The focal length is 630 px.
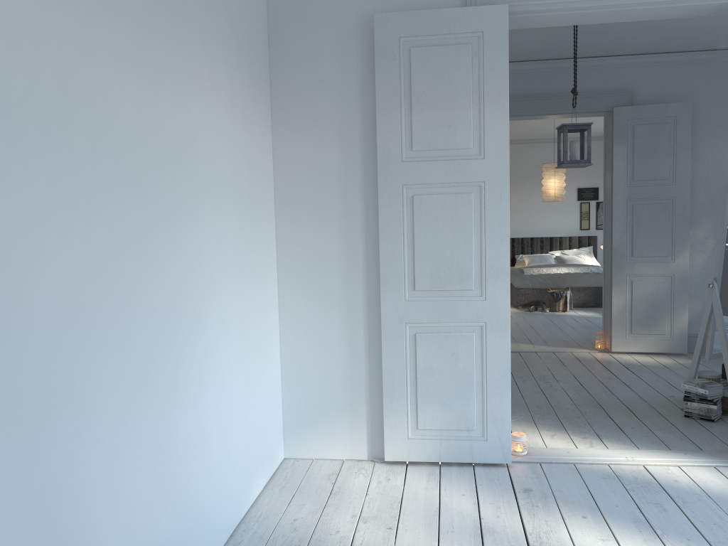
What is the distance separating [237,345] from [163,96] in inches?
44.4

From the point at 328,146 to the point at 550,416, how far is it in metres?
2.30

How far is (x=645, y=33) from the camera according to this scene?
5.20 m

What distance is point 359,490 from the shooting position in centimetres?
306

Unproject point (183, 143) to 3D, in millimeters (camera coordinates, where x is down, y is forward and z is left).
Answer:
(-495, 2217, 636)

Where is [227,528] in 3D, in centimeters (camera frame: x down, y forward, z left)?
(101, 260, 56)

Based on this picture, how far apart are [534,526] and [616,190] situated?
4.19m

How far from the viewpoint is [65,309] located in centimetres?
152

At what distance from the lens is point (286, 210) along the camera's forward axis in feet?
11.2

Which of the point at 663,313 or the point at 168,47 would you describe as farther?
the point at 663,313

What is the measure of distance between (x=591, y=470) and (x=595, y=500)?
1.20 feet

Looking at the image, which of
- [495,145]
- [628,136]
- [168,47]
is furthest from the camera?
[628,136]

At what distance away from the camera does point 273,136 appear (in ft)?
11.1

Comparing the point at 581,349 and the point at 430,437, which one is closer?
the point at 430,437

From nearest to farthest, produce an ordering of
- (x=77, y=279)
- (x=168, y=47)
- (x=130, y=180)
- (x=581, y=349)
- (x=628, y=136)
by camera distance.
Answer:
(x=77, y=279)
(x=130, y=180)
(x=168, y=47)
(x=628, y=136)
(x=581, y=349)

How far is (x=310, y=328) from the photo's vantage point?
136 inches

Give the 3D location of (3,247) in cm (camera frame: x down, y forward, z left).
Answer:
(-8, 131, 75)

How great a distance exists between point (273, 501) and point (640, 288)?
14.5 feet

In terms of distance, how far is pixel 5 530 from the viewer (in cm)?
130

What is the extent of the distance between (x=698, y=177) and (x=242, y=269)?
16.2 ft

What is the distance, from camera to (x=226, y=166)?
2660mm

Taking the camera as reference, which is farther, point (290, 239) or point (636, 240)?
point (636, 240)

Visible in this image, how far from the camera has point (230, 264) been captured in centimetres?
269
